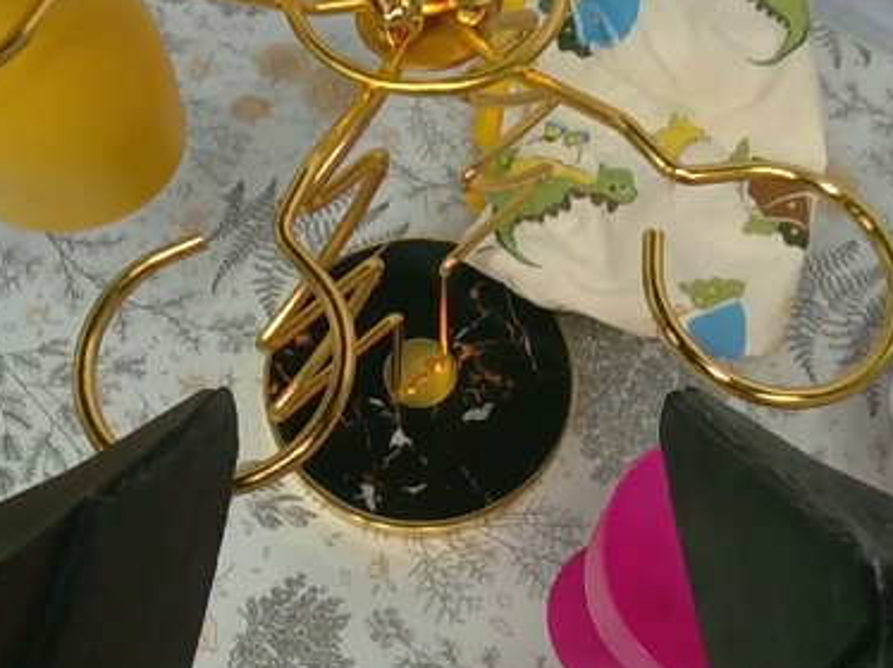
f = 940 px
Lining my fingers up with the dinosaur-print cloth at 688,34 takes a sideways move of 0.129 metres right.
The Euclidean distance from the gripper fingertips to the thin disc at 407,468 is 0.300 metres.
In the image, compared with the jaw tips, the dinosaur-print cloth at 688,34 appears higher.
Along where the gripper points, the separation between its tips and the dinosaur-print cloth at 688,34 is 0.362 metres.
